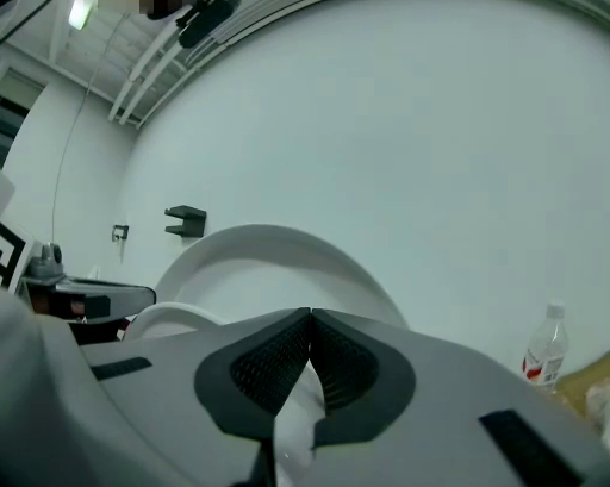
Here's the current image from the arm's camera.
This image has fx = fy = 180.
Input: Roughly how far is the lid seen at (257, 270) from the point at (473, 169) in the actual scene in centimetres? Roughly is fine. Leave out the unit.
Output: 47
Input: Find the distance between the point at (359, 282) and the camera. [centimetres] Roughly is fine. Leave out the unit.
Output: 15
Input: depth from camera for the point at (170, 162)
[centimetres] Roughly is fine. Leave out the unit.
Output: 89
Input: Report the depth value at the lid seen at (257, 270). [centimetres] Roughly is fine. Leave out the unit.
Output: 20
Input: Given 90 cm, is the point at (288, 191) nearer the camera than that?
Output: yes
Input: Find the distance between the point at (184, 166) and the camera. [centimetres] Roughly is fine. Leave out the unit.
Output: 79
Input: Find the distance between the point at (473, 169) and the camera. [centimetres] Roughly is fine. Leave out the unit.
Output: 28
